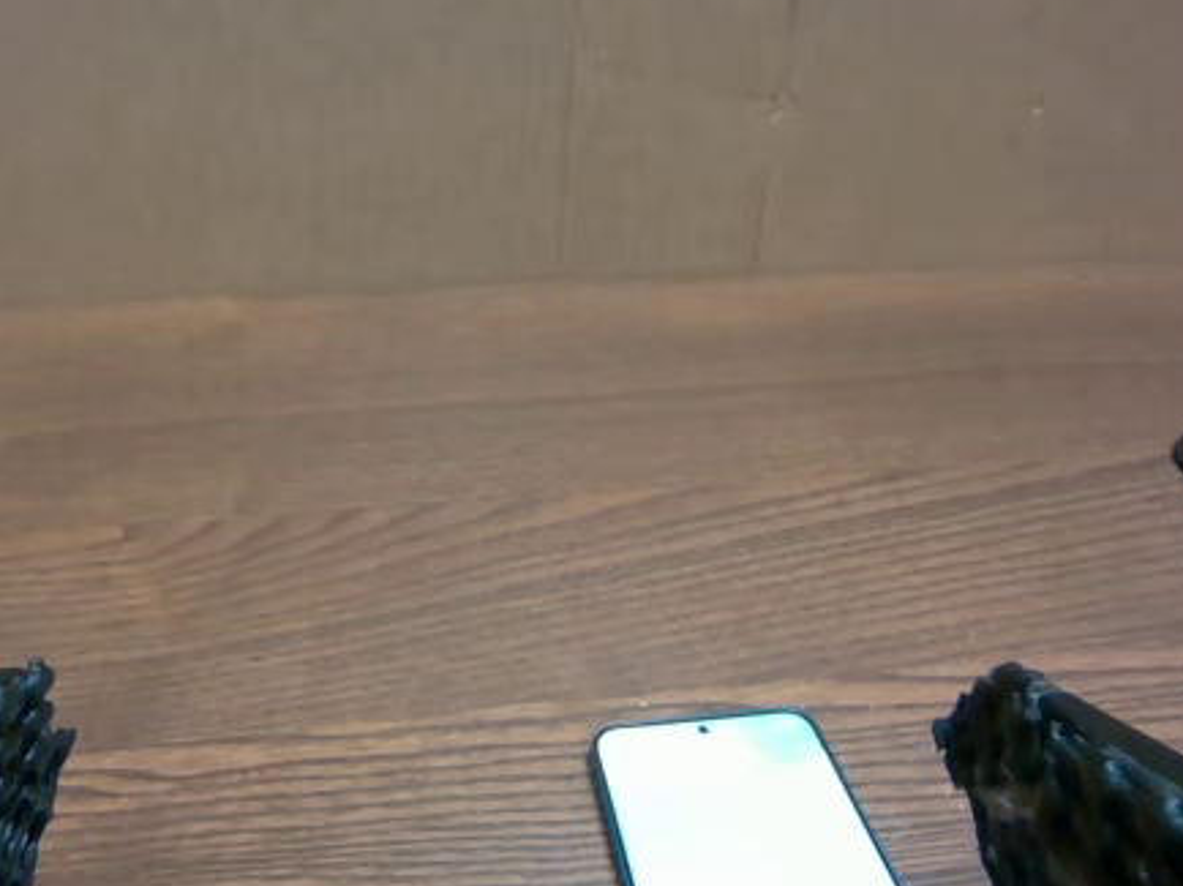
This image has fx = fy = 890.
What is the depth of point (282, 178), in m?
0.57
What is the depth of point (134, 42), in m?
0.52
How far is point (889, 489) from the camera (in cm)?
41.7
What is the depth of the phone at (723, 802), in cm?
27.3
